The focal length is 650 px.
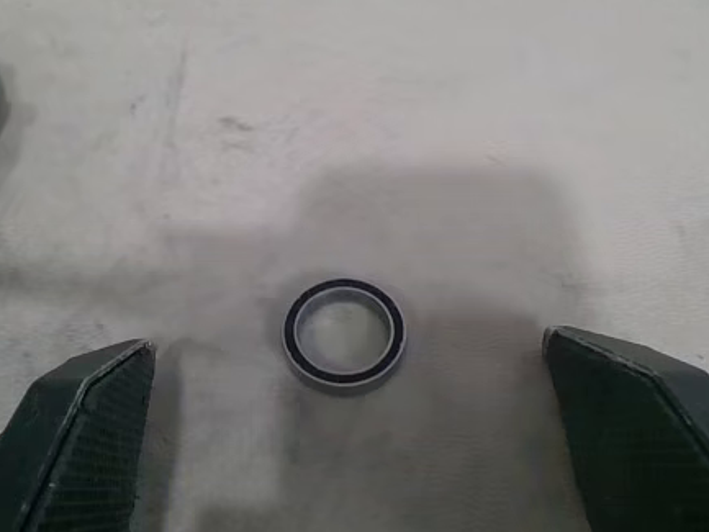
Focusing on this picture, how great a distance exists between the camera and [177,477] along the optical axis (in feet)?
0.31

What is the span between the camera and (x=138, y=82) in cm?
14.8

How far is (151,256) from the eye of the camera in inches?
4.71

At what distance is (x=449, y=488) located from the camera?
9.7 centimetres

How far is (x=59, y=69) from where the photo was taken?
5.86 inches

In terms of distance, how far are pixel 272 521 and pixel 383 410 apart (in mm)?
25

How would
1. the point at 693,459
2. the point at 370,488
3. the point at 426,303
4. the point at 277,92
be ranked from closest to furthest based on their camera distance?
1. the point at 693,459
2. the point at 370,488
3. the point at 426,303
4. the point at 277,92

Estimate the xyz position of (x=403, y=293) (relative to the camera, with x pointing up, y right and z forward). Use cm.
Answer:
(-0.5, 0.9, 11.8)

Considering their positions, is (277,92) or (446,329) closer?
(446,329)

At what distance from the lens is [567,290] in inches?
4.76

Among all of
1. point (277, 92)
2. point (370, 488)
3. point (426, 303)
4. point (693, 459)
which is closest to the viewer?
point (693, 459)

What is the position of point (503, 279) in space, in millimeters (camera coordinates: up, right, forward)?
(-3, 27, 122)

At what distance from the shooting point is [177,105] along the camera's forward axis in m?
0.14

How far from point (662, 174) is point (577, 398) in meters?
0.07

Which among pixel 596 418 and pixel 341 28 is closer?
pixel 596 418

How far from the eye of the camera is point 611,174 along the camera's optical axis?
5.40 inches

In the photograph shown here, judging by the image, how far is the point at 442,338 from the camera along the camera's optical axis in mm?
113

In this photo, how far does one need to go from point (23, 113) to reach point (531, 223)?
11.2 cm

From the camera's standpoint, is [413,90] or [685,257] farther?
[413,90]

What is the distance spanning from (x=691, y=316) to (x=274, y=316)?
0.242 feet

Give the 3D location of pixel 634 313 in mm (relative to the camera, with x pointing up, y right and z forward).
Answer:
(-9, 49, 119)

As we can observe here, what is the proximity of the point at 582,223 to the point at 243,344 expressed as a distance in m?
0.07
